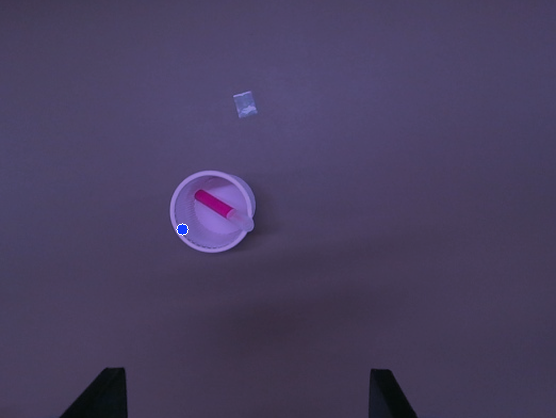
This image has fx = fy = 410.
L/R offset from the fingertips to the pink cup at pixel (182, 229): Left 94 millimeters
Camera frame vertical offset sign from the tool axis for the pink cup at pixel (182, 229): Up
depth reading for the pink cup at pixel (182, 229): 459 millimeters
